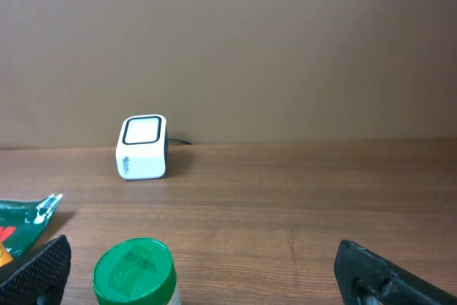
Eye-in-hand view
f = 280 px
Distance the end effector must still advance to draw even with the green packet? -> Looks like 9.8 inches.
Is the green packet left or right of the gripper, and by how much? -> About 10.8 inches left, I think.
